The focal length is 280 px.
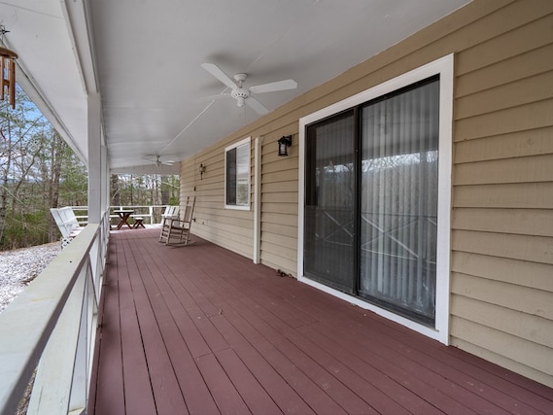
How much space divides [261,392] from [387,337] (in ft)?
3.57

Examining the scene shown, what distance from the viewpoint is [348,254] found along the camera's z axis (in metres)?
2.85

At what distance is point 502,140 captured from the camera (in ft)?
5.62

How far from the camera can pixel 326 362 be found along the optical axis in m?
1.81

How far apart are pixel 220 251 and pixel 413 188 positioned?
4.11 metres

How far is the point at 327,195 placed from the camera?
315cm

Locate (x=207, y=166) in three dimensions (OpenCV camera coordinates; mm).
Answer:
(-1720, -1026, 7027)

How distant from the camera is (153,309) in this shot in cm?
269

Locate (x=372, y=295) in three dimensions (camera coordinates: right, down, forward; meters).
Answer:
(0.90, 0.82, 2.58)

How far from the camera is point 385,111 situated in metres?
2.48

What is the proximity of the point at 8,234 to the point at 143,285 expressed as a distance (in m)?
10.7

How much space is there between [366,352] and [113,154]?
8.31m

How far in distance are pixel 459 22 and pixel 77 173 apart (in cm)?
1594

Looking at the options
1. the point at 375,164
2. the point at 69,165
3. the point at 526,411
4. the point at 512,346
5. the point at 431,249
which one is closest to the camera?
the point at 526,411

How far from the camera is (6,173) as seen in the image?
9841 millimetres

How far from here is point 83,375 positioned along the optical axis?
136 centimetres

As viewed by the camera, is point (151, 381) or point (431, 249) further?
point (431, 249)

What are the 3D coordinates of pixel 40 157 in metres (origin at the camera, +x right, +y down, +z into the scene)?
(-9.37, -1.97, 11.30)

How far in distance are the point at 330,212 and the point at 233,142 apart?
10.1 ft

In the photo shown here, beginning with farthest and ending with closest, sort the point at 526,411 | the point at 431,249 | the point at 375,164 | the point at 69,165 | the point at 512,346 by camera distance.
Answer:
the point at 69,165, the point at 375,164, the point at 431,249, the point at 512,346, the point at 526,411

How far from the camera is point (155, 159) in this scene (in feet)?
29.1

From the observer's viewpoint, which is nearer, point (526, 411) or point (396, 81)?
point (526, 411)

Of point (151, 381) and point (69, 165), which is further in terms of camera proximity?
point (69, 165)
